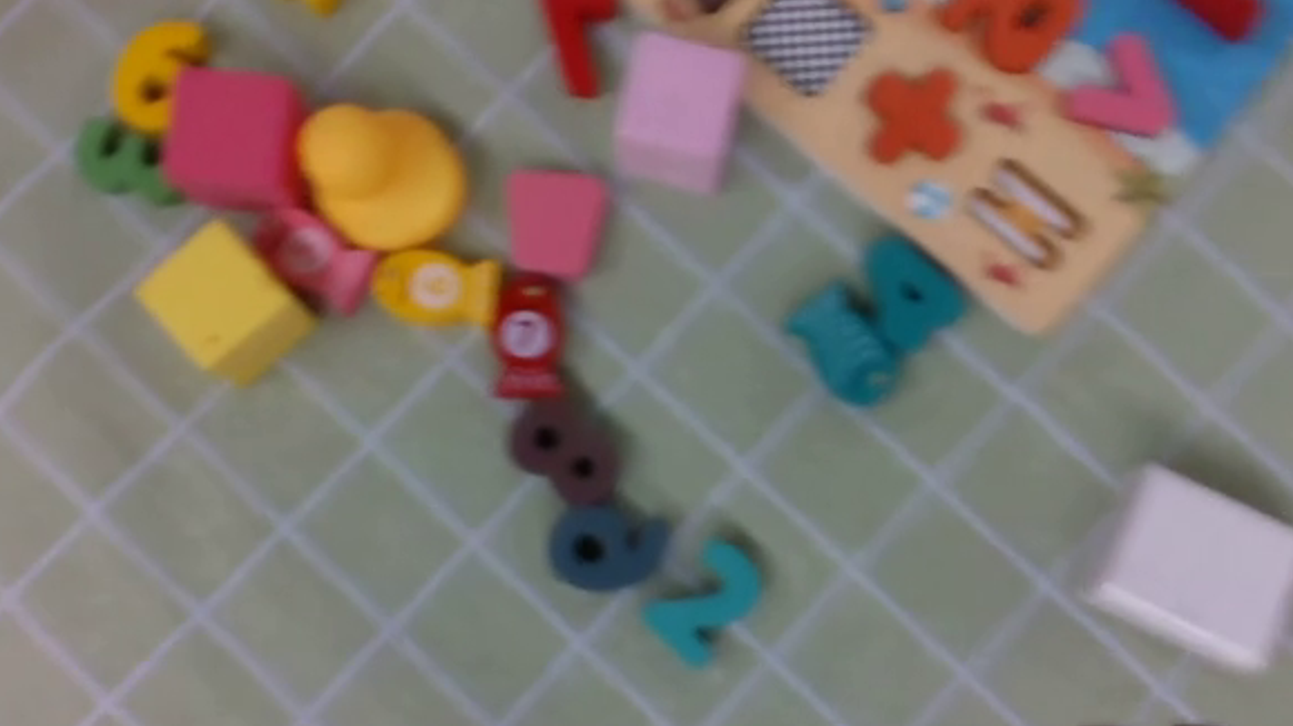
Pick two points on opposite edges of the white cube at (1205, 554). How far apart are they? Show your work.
Actual span ≈ 4.9 cm
Edges: (1167, 639), (1231, 499)
Span in the image = √((1231 − 1167)² + (639 − 499)²) = 154 px
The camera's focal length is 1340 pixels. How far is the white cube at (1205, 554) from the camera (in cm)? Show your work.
Distance = focal length × actual span ÷ span in the image = 1340 × 4.9 ÷ 154 = 42.6 cm
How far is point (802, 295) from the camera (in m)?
0.463
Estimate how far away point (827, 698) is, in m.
0.444
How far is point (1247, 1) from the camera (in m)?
0.461
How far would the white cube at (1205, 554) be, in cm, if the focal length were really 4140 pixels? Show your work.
Distance = focal length × actual span ÷ span in the image = 4140 × 4.9 ÷ 154 = 131.7 cm
